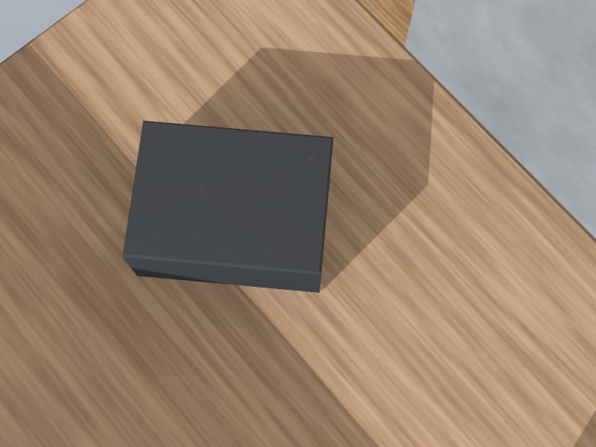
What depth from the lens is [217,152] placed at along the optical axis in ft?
0.98

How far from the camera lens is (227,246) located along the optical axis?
0.29 meters

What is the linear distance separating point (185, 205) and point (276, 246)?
3.3 centimetres

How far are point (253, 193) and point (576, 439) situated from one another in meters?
0.14

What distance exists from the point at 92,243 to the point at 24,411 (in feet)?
0.20

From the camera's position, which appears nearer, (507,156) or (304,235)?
(304,235)

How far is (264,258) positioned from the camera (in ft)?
0.95

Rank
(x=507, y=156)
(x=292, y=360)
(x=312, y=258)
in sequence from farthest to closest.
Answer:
1. (x=507, y=156)
2. (x=292, y=360)
3. (x=312, y=258)

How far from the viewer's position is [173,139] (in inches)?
11.81

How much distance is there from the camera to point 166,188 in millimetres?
295

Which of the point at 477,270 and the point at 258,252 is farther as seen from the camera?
the point at 477,270

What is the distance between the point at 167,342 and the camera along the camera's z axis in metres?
0.31

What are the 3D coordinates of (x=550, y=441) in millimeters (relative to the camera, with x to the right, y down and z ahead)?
(84, 72, 301)

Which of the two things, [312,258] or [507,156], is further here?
[507,156]

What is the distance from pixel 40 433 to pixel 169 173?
97 millimetres

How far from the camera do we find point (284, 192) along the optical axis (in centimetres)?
29.5

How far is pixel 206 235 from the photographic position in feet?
0.95

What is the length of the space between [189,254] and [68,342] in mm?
58

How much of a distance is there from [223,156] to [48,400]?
10.1cm

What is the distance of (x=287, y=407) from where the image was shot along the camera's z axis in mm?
304

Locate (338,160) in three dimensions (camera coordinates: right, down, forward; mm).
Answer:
(15, -23, 329)

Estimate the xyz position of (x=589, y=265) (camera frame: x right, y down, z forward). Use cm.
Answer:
(10.2, 1.5, 31.8)

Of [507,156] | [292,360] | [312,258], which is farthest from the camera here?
[507,156]
